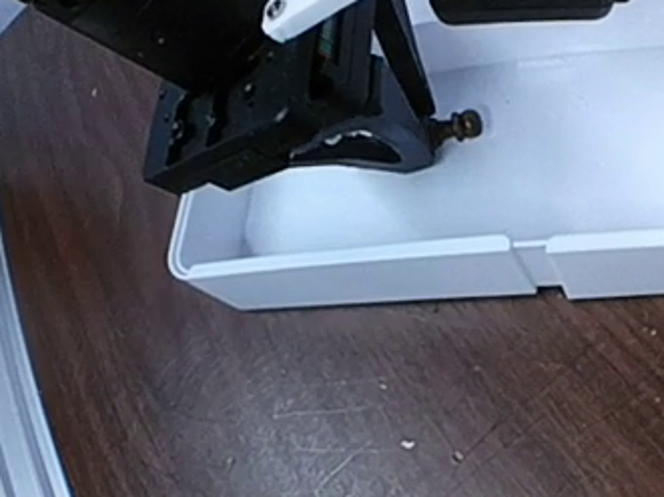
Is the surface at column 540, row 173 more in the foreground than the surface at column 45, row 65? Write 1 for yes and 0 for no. 1
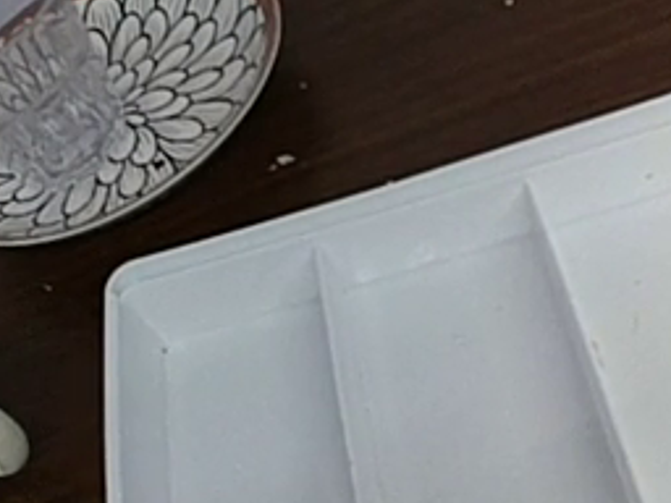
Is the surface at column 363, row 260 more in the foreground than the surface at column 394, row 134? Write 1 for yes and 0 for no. 1
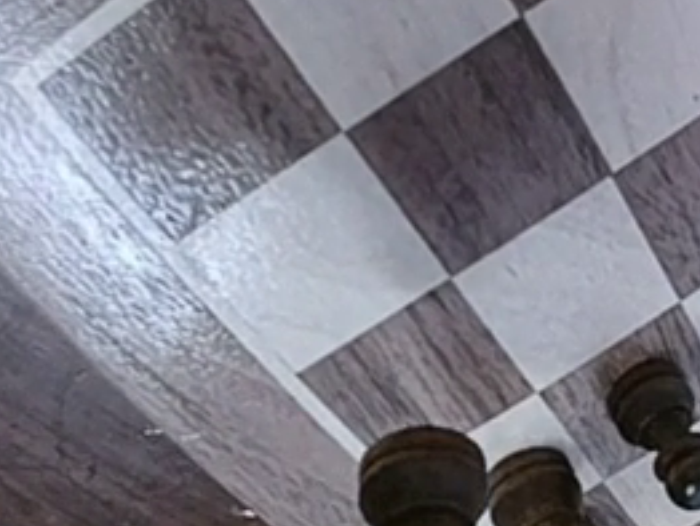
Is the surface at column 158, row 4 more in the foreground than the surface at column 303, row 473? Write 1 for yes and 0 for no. 1
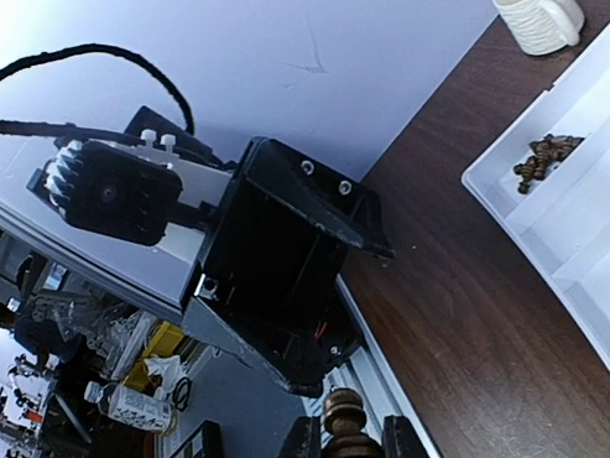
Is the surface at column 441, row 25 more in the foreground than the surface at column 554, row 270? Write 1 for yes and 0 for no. 0
